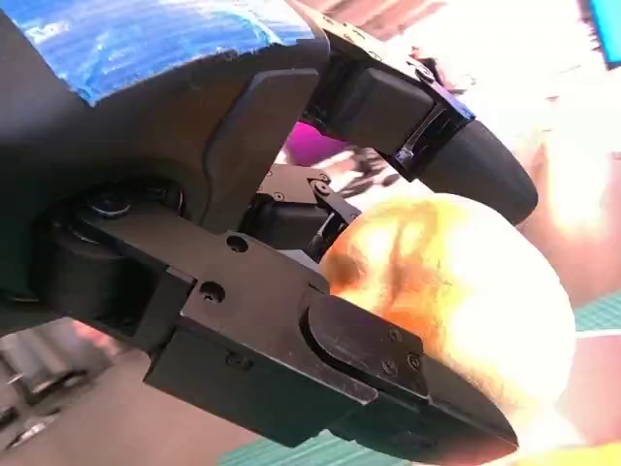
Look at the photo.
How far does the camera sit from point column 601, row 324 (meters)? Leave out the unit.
0.382
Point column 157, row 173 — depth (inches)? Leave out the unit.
2.5
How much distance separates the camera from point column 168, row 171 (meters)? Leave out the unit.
0.066
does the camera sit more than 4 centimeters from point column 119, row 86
yes
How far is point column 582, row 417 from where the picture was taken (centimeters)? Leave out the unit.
28.6
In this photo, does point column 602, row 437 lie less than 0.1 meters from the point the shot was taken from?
no
